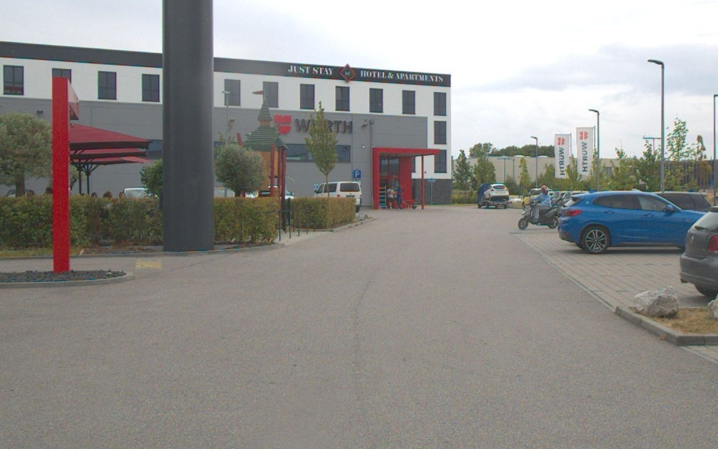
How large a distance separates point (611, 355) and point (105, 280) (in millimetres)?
8964

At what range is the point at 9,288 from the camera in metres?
13.8

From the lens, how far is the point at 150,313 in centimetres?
1113

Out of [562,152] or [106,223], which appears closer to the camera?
[106,223]

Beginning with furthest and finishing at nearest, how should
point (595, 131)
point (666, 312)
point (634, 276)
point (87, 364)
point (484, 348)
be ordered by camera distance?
point (595, 131) → point (634, 276) → point (666, 312) → point (484, 348) → point (87, 364)

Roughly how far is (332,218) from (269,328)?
74.7 feet

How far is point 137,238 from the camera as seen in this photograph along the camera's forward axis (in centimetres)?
2247

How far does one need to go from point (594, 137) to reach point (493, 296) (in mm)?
61815

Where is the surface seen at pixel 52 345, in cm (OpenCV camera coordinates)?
(-304, 114, 883)

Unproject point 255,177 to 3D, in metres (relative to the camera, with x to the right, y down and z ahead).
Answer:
(-3.54, -1.54, 29.79)

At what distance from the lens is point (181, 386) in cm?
700

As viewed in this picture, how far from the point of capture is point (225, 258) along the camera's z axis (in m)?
19.3

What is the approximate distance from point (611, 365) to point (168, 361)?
13.3 feet

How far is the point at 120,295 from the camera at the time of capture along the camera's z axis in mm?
13011

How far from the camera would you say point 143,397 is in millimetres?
6615

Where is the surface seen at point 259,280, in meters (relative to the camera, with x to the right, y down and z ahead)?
(-1.72, 0.92, 15.05)

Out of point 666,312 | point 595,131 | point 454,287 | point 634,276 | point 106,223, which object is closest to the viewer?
point 666,312

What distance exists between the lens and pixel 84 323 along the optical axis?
10.4 meters

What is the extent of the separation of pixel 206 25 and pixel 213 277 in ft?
25.4

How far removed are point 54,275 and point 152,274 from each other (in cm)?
173

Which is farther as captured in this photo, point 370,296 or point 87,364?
point 370,296

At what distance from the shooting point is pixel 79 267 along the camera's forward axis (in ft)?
57.4

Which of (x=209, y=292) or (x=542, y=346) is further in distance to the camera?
(x=209, y=292)
